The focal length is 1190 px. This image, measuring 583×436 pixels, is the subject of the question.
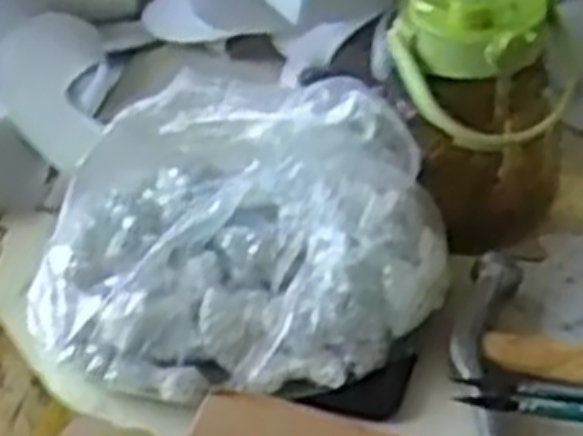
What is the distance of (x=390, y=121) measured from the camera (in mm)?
689

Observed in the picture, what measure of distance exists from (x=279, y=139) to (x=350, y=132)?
4.9 centimetres

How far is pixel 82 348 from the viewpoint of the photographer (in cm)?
66.1

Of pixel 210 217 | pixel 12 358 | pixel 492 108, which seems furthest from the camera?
pixel 492 108

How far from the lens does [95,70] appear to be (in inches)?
36.87

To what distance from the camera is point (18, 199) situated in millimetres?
889

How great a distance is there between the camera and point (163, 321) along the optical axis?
2.189 feet

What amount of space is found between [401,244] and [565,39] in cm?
18.3

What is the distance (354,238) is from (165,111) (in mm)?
136

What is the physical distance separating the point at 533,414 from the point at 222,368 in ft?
0.569

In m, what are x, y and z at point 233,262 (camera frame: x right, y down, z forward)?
(-0.034, 0.027, 0.700)

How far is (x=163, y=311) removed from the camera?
66.8 cm

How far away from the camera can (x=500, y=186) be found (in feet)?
2.455

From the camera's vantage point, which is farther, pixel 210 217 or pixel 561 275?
pixel 561 275

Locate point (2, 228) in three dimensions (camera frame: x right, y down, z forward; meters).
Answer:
(-0.197, 0.007, 0.801)

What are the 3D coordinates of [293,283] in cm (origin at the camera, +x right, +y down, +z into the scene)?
(0.1, 3.8, 67.9)

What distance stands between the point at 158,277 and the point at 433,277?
15.9 centimetres

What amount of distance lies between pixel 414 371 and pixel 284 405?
86 millimetres

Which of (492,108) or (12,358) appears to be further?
(492,108)

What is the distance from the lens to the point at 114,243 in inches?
27.40

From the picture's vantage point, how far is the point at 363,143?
26.53 inches

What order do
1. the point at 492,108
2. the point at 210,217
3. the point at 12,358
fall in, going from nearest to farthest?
the point at 12,358
the point at 210,217
the point at 492,108

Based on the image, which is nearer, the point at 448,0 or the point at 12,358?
the point at 12,358
